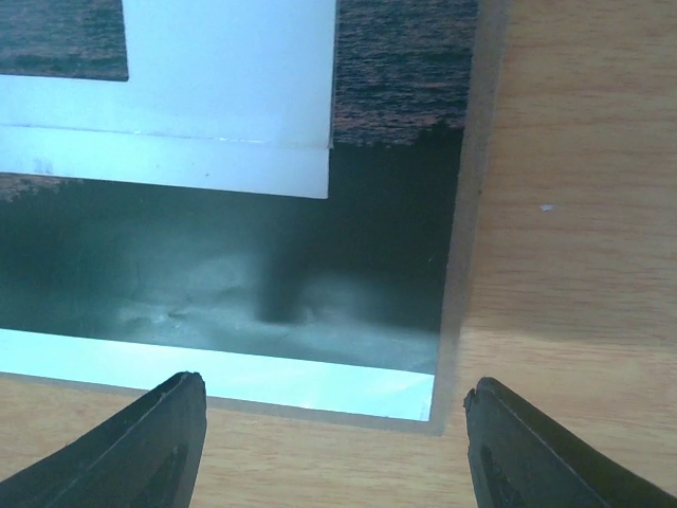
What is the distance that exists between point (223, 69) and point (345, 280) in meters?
0.063

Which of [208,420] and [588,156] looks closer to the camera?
[588,156]

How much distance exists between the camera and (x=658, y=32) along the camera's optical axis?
8.8cm

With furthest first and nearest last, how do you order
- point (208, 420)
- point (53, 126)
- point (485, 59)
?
point (208, 420), point (53, 126), point (485, 59)

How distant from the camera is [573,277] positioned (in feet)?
0.354

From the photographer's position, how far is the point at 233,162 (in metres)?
0.110

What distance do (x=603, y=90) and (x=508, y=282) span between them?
0.050 m

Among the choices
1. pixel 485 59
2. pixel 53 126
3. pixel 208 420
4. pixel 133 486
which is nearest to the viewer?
pixel 133 486

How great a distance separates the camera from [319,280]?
0.386 feet

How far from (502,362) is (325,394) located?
2.13 inches

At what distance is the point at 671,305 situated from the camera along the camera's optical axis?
107 mm

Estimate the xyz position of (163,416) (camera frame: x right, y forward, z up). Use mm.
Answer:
(-30, 73, -29)

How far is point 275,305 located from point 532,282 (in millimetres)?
71

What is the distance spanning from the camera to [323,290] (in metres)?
0.119

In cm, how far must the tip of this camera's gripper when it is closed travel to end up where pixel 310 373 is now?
3.4

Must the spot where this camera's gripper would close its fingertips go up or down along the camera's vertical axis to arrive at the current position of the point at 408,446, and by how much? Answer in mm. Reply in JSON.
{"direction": "down", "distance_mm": 29}

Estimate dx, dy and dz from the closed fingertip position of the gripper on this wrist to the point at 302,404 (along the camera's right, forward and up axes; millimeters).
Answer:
(-11, 38, -15)

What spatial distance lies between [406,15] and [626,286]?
0.087 metres

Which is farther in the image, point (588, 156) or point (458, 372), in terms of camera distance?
point (458, 372)

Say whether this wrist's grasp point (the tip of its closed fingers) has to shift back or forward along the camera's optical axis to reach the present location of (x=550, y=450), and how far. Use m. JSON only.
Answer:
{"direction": "back", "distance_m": 0.034}

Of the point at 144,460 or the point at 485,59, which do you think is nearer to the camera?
the point at 144,460

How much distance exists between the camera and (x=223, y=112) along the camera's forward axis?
107 mm

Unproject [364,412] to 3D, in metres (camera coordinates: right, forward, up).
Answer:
(0.009, 0.130, -0.051)

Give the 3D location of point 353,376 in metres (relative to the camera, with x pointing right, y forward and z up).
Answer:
(0.006, 0.127, -0.038)

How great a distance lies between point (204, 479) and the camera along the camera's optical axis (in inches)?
5.92

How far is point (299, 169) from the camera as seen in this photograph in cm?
10.9

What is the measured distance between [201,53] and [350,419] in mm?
114
